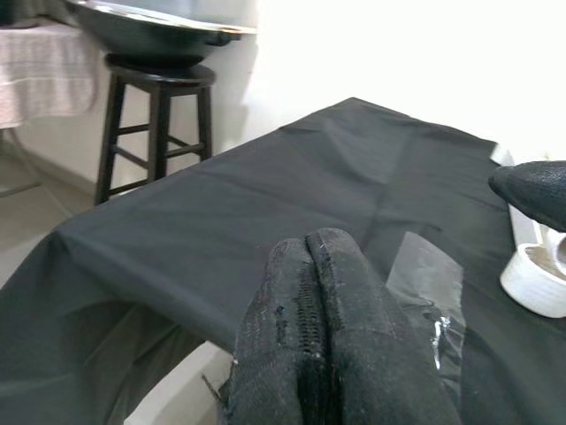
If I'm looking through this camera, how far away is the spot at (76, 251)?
264 millimeters

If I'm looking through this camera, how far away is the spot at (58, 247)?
280 millimeters

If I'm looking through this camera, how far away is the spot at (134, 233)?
275 millimeters

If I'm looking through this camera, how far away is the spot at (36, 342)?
277 millimeters

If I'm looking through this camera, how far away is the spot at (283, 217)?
333 millimeters

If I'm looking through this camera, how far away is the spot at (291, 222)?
327 millimeters

